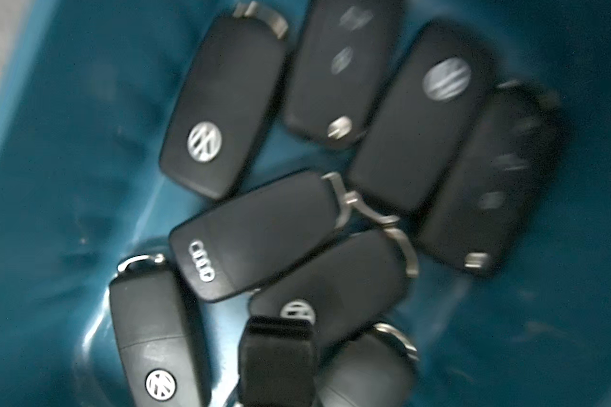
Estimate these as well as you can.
**Question:** I'm curious how wide the chrome-rimmed car key seen at 248,238 is.
**Answer:** 3.0 cm

**Question:** Teleop here, how wide is the black VW key seen at 443,83 so I can set the jaws?
**Answer:** 3.0 cm

**Question:** Could you tell me how long the chrome-rimmed car key seen at 248,238 is in the real world?
**Answer:** 6.3 cm

